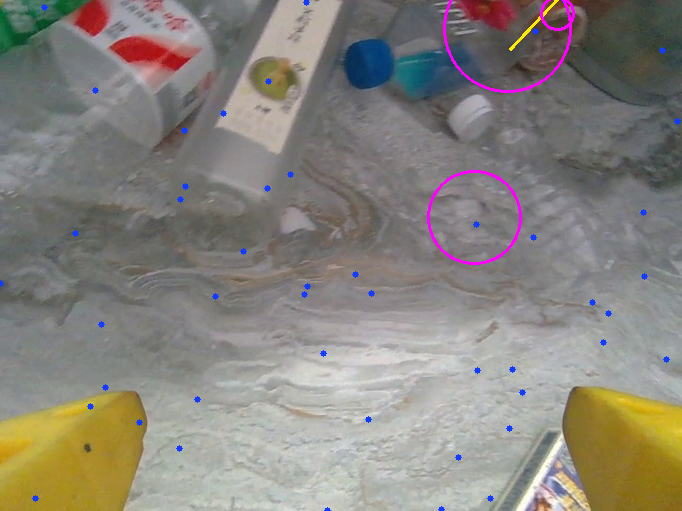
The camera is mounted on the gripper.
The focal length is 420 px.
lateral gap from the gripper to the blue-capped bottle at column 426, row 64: right 0.05 m
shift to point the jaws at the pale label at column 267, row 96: left 0.04 m, then up 0.05 m
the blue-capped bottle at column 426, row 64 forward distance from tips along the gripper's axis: 0.25 m
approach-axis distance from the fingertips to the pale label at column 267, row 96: 0.16 m
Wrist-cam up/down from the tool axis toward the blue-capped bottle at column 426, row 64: up
